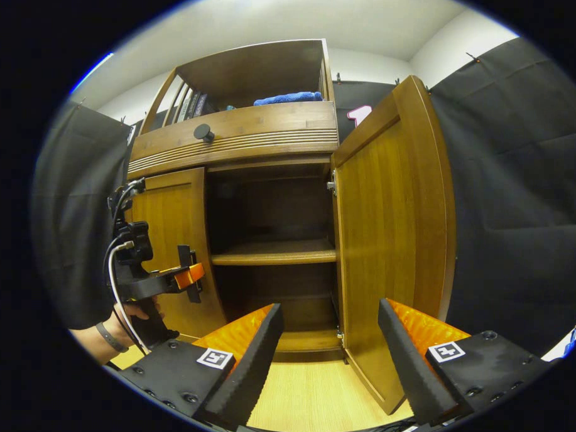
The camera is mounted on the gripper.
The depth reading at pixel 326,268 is 788 mm.
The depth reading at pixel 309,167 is 454 mm.
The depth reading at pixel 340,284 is 384 mm.
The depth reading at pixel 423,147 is 109 mm.
